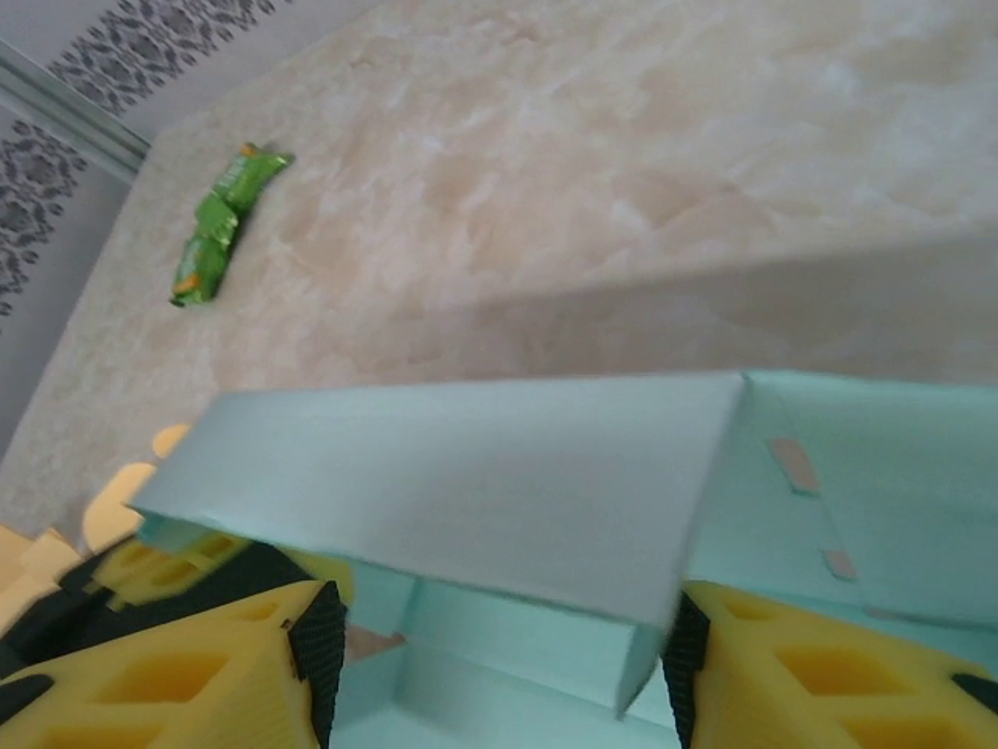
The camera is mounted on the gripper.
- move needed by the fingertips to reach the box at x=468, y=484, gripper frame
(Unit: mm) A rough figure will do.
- It's 5 millimeters left, 16 millimeters up and 10 millimeters forward.
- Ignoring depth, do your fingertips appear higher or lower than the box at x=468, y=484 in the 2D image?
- The fingertips are lower in the 2D image.
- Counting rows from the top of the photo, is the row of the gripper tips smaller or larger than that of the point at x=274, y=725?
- The row number is smaller for the gripper tips.
